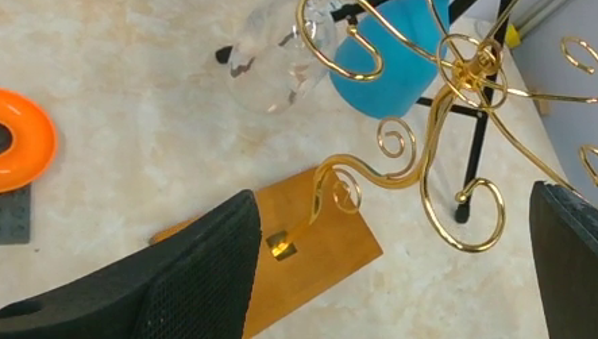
Looking at this photo, what's the depth of the point at (x=56, y=134) (cm)? Leave out the unit. -> 53.8
In terms of distance from the camera, does the point at (x=421, y=64) exceed the point at (x=143, y=293)? Return a boolean. -> True
Is it more than 100 cm from the camera to the point at (x=142, y=114)? Return a boolean. -> False
What is the Euclidean distance between the point at (x=56, y=134) and the point at (x=489, y=207) (cm)? Leave out the unit. -> 53.2
